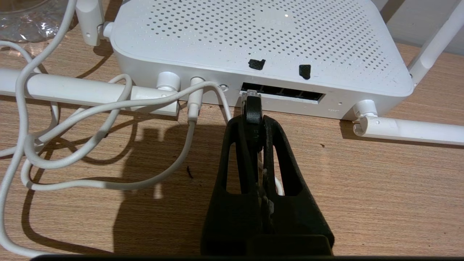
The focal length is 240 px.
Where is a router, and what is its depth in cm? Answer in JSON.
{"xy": [253, 36], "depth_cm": 15.9}
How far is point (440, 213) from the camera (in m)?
0.155
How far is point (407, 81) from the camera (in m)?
0.169
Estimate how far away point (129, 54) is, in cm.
13.8
